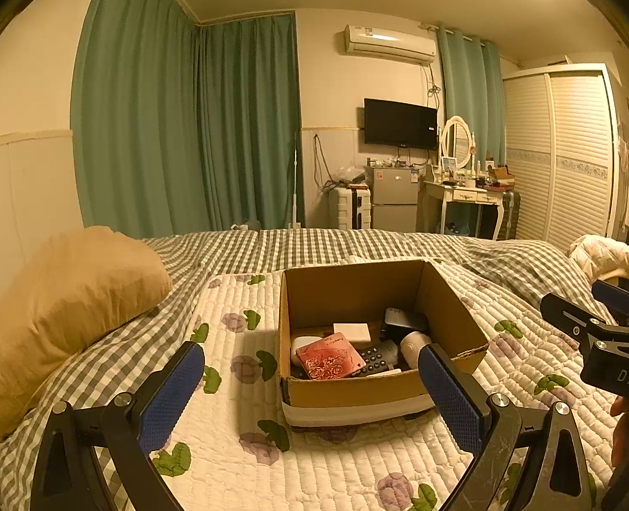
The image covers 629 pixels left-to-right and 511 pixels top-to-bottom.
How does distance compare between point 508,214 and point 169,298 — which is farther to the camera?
point 508,214

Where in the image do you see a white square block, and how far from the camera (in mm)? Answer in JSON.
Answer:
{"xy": [352, 332], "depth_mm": 367}

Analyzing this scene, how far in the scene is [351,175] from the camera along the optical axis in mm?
1972

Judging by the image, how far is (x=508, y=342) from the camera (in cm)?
29.1

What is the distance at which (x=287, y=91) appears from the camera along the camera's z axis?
6.827ft

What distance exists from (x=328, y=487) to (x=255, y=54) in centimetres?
279.7

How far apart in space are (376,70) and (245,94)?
49.06 inches

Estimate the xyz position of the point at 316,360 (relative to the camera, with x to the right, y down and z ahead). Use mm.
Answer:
(2, 132, 310)

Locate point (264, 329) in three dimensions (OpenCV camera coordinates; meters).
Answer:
(-0.078, 0.116, 0.394)

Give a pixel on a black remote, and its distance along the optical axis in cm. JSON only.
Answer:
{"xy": [377, 357], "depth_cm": 32.5}

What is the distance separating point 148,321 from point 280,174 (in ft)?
7.291

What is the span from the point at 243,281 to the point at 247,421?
1.027 feet

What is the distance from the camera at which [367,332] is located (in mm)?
368

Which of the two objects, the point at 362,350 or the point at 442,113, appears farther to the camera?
the point at 442,113

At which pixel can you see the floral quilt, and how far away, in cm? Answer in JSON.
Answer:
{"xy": [236, 468], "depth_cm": 17.0}

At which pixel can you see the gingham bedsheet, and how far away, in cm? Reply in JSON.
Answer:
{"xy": [321, 243], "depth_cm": 66.1}

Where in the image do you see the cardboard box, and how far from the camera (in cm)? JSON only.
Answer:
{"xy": [354, 387], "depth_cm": 20.4}

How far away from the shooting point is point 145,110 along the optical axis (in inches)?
44.74

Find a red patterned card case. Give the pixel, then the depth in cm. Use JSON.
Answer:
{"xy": [329, 357], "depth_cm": 31.4}

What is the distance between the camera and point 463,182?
205.2 cm

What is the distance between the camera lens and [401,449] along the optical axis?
0.717 feet

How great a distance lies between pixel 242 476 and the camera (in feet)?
0.542

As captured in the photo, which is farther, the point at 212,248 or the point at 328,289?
the point at 212,248
